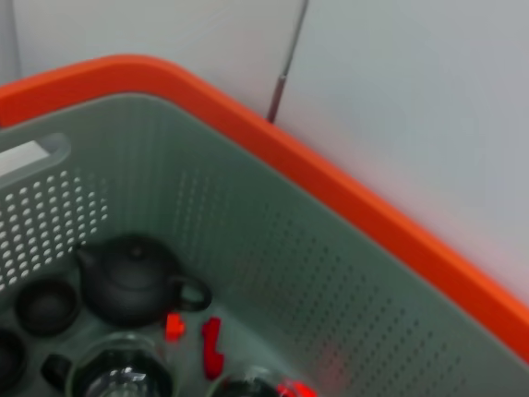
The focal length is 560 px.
**Judging by the image, how wide do you think the black teapot is in cm?**
8.1

